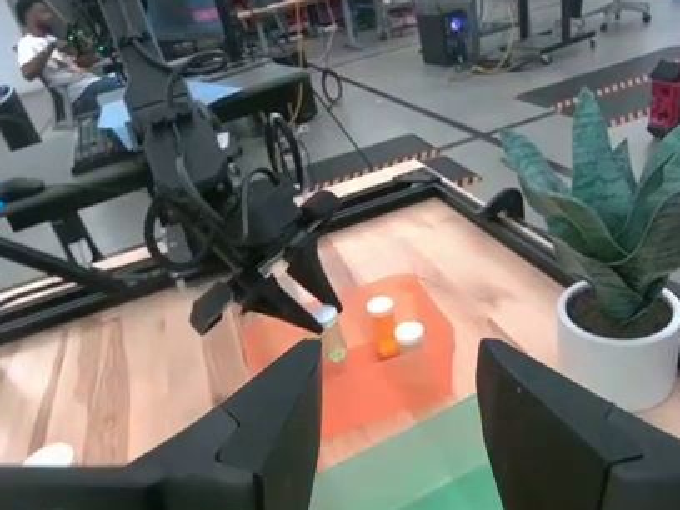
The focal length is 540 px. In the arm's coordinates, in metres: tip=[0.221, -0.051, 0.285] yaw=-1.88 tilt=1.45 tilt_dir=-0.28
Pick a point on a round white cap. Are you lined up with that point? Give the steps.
Round white cap: at (57, 452)
Going straight down, the gripper lands: below the image
Gap right in the image ≈ -0.301 m
Gap up in the image ≈ 0.239 m
Image right, in the arm's axes = (cos(yaw), sin(yaw)) = (cos(-1.88), sin(-1.88)) = (-0.304, -0.953)
Image up, in the arm's axes = (-sin(yaw), cos(yaw)) = (0.953, -0.304)
Move = gap right × image right + gap up × image up = -0.301 × (-0.304, -0.953) + 0.239 × (0.953, -0.304) = (0.319, 0.214) m
New position = tip + move = (0.221, -0.051) + (0.319, 0.214) = (0.540, 0.163) m
Distance to move = √(0.319² + 0.214²) = 0.384 m
Lined up (within 0.02 m)? 0.384 ≥ 0.02, so no
